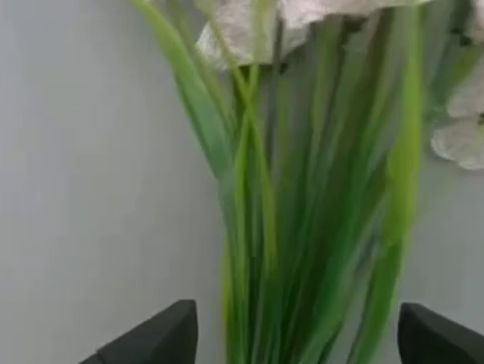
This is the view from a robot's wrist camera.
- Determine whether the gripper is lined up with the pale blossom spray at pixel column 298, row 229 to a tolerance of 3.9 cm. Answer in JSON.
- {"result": true}
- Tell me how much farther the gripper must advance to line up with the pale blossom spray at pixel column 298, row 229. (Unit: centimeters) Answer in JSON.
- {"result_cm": 0.8}
